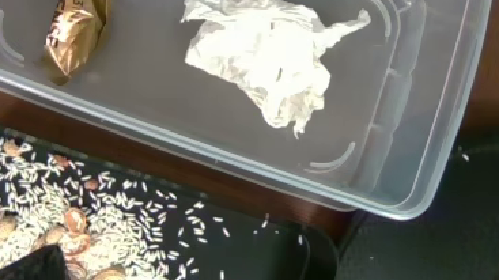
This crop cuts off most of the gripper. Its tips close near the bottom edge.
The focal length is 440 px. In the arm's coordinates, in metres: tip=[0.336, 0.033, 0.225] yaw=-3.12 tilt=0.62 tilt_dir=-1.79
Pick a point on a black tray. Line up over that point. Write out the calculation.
Black tray: pixel (278, 258)
Where the gripper would land: (229, 202)
Error right in the image ≈ 0.037 m
Error up in the image ≈ -0.042 m
Image right, in the arm's axes = (cos(yaw), sin(yaw)) = (cos(-3.12), sin(-3.12)) = (-1.000, -0.022)
Image up, in the arm's axes = (-sin(yaw), cos(yaw)) = (0.022, -1.000)
Move = error right × image right + error up × image up = 0.037 × (-1.000, -0.022) + (-0.042) × (0.022, -1.000) = (-0.038, 0.041) m
Goal = tip + move = (0.336, 0.033) + (-0.038, 0.041) = (0.298, 0.074) m
Distance to move = √((-0.038)² + 0.041²) = 0.056 m
Lined up to begin with (within 0.02 m)? 0.056 ≥ 0.02, so no
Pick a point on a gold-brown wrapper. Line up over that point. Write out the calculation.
Gold-brown wrapper: pixel (78, 27)
Where the gripper would land: (229, 202)
Error right in the image ≈ -0.104 m
Error up in the image ≈ 0.114 m
Image right, in the arm's axes = (cos(yaw), sin(yaw)) = (cos(-3.12), sin(-3.12)) = (-1.000, -0.022)
Image up, in the arm's axes = (-sin(yaw), cos(yaw)) = (0.022, -1.000)
Move = error right × image right + error up × image up = -0.104 × (-1.000, -0.022) + 0.114 × (0.022, -1.000) = (0.107, -0.112) m
Goal = tip + move = (0.336, 0.033) + (0.107, -0.112) = (0.443, -0.079) m
Distance to move = √(0.107² + (-0.112)²) = 0.155 m
Lined up to begin with (within 0.02 m)? 0.155 ≥ 0.02, so no
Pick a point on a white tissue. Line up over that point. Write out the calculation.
White tissue: pixel (260, 44)
Where the gripper would land: (229, 202)
Error right in the image ≈ 0.015 m
Error up in the image ≈ 0.107 m
Image right, in the arm's axes = (cos(yaw), sin(yaw)) = (cos(-3.12), sin(-3.12)) = (-1.000, -0.022)
Image up, in the arm's axes = (-sin(yaw), cos(yaw)) = (0.022, -1.000)
Move = error right × image right + error up × image up = 0.015 × (-1.000, -0.022) + 0.107 × (0.022, -1.000) = (-0.013, -0.107) m
Goal = tip + move = (0.336, 0.033) + (-0.013, -0.107) = (0.323, -0.074) m
Distance to move = √((-0.013)² + (-0.107)²) = 0.108 m
Lined up to begin with (within 0.02 m)? 0.108 ≥ 0.02, so no
